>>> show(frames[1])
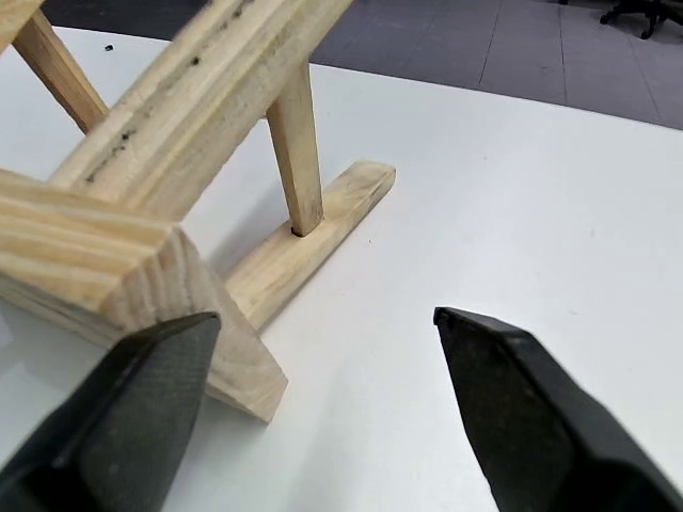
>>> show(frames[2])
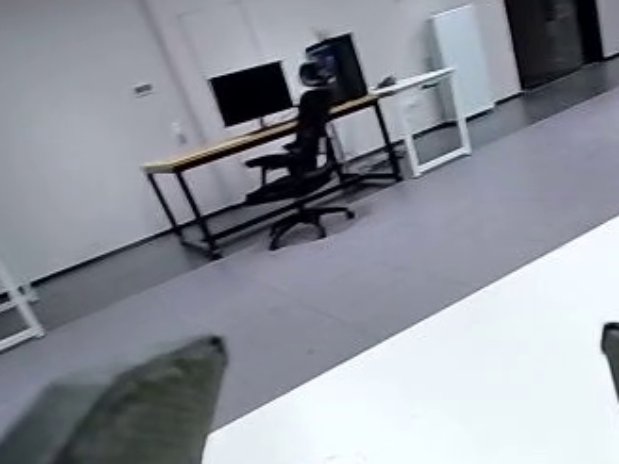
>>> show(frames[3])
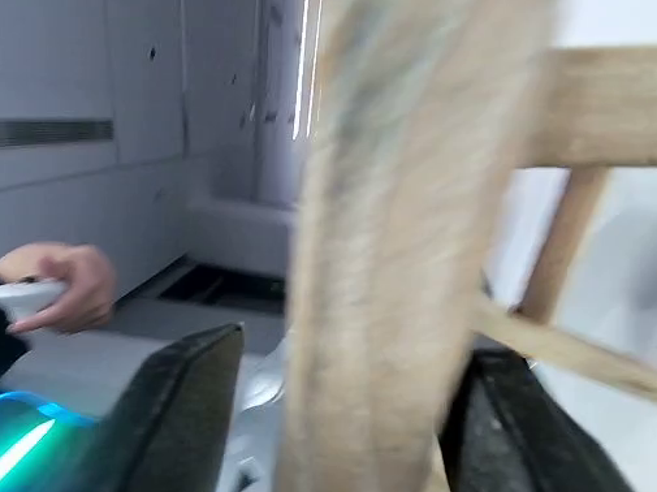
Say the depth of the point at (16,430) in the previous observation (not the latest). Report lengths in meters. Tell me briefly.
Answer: I'd estimate 0.062 metres.
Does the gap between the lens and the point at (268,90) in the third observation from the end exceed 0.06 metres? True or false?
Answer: true
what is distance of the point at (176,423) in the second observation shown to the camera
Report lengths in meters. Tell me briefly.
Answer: I'd estimate 0.079 metres.
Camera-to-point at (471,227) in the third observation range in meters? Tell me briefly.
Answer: 0.061 metres from the camera.
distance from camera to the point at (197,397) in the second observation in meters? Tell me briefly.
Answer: Somewhere near 0.086 metres.
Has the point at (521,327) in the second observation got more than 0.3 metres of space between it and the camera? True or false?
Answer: true
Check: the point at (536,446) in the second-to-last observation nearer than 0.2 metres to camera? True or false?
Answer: false
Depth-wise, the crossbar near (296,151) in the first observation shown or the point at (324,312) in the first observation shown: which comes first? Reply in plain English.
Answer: Looks like the crossbar near (296,151) in the first observation shown.
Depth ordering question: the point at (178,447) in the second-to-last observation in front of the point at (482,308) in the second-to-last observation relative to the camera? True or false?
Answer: true
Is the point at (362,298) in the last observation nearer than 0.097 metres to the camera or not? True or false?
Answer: true
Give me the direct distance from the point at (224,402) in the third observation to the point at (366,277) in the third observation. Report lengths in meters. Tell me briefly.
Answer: The distance is about 0.040 metres.
